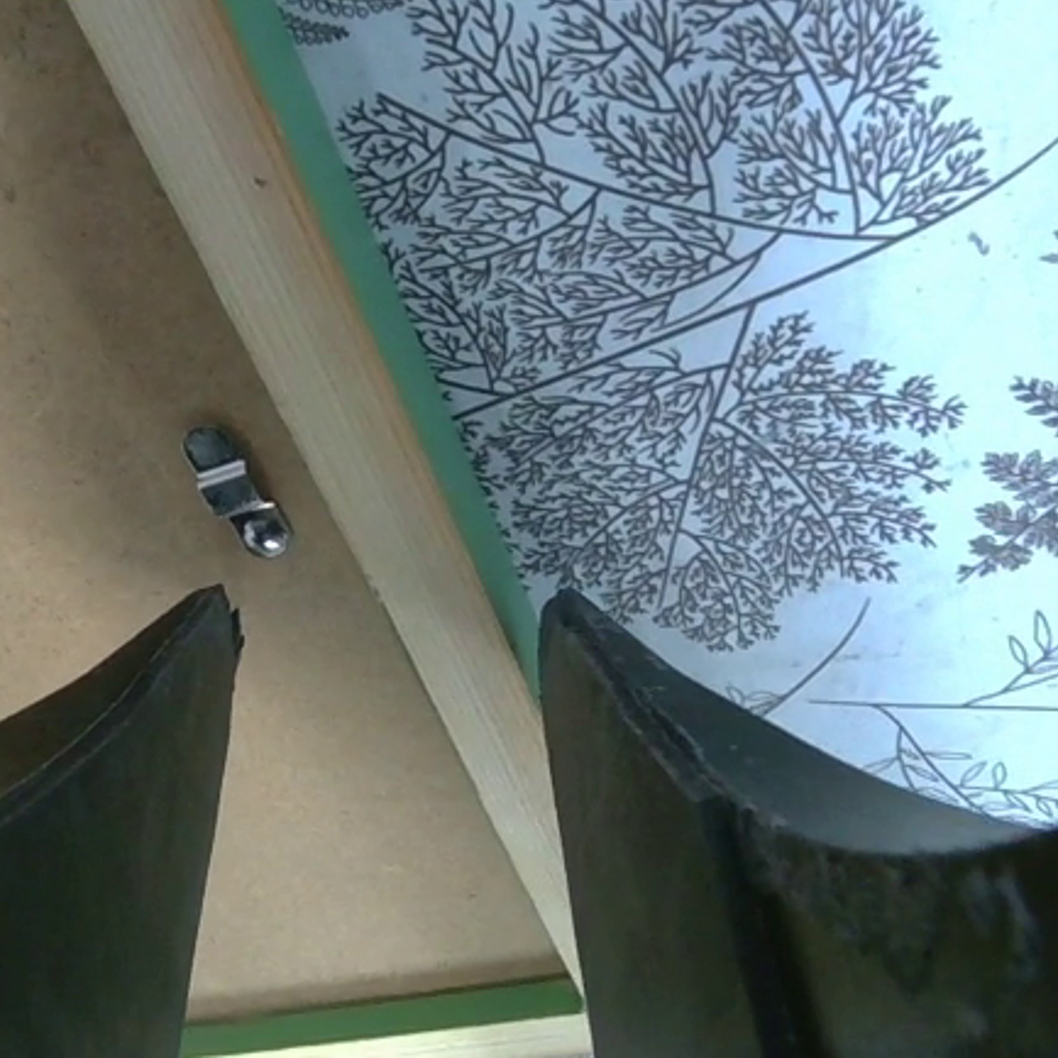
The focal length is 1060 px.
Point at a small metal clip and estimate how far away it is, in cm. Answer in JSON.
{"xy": [230, 494], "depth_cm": 15.5}
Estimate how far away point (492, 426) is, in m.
0.152
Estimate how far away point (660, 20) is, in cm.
12.1
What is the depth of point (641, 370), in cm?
14.5
